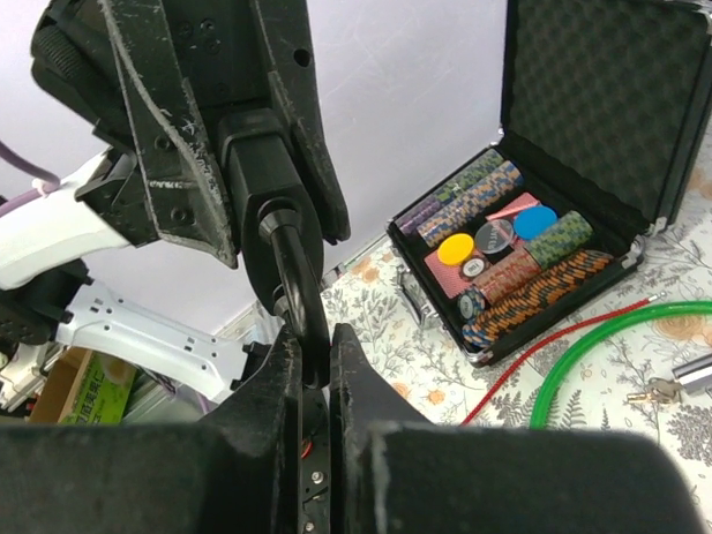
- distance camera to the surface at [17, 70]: 23.2 inches
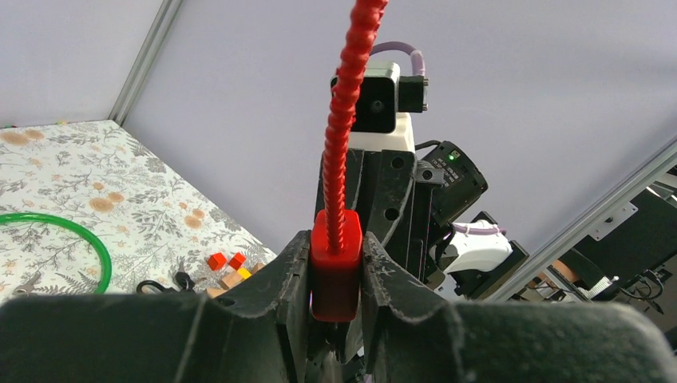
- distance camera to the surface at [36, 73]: 25.4 inches
